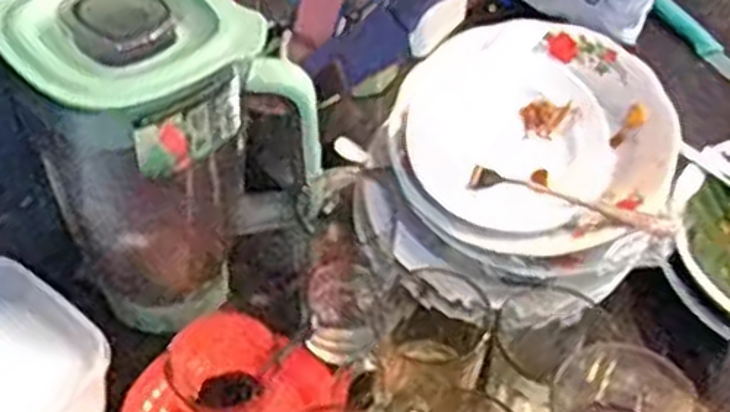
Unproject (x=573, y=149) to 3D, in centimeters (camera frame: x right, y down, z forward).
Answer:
(15.6, -4.2, 74.5)

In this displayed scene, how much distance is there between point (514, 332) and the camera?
718 mm

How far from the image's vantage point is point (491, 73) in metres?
0.77

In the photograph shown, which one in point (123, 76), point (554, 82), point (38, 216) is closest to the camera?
point (123, 76)

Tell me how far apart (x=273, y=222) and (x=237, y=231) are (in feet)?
0.09

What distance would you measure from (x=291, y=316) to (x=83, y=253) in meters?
0.16

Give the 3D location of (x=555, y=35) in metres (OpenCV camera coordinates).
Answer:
(0.153, -0.137, 0.797)

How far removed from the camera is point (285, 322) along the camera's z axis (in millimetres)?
775

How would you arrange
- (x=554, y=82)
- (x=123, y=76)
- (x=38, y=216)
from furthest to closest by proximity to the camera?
1. (x=554, y=82)
2. (x=38, y=216)
3. (x=123, y=76)

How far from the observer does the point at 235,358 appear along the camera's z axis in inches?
27.00

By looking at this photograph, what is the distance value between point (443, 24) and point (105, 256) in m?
0.49

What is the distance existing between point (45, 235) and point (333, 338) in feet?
0.70

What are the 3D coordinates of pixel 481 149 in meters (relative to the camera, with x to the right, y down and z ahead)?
(0.086, -0.042, 0.741)

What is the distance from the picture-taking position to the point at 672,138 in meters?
0.76

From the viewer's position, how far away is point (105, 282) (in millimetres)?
738

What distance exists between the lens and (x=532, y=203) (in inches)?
28.45

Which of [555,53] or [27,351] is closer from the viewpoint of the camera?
[27,351]

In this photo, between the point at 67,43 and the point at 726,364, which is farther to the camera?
the point at 726,364

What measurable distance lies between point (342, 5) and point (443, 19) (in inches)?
10.24

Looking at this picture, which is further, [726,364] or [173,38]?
[726,364]

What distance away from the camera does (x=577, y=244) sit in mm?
699

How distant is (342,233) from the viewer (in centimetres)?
73.7

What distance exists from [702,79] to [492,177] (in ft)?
1.37
